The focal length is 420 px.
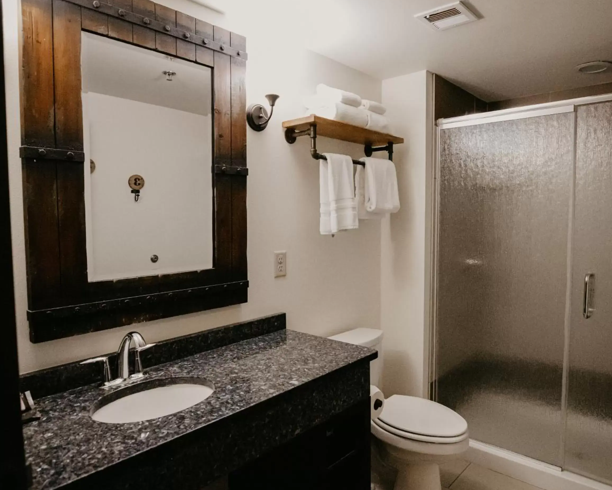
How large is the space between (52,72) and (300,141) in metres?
1.10

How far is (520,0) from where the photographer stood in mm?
1608

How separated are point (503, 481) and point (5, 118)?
2.68 metres

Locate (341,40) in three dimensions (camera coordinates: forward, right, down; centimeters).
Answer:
(203, 17, -100)

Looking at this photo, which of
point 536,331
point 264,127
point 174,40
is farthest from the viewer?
point 536,331

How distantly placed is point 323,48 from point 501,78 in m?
1.21

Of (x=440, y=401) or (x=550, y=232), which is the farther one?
(x=440, y=401)

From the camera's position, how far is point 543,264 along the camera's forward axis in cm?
225

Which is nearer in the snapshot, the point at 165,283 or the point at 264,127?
the point at 165,283

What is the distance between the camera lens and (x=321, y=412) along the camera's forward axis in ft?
4.72

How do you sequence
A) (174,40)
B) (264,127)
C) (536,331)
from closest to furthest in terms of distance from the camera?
(174,40), (264,127), (536,331)

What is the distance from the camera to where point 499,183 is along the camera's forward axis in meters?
2.39

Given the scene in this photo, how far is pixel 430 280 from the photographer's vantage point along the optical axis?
2.57 metres

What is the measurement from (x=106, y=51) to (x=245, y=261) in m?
0.94

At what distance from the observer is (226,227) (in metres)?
1.79

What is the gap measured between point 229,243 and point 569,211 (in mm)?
1752

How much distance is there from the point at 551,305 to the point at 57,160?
7.76 ft

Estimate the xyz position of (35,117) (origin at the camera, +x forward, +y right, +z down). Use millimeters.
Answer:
(1300, -814, -386)

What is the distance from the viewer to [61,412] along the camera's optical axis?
47.7 inches

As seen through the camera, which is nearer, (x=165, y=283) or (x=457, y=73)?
(x=165, y=283)

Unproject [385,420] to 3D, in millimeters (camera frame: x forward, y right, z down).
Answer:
(2001, 383, 841)

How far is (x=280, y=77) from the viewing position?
204 centimetres

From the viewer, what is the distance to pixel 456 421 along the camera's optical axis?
6.46ft
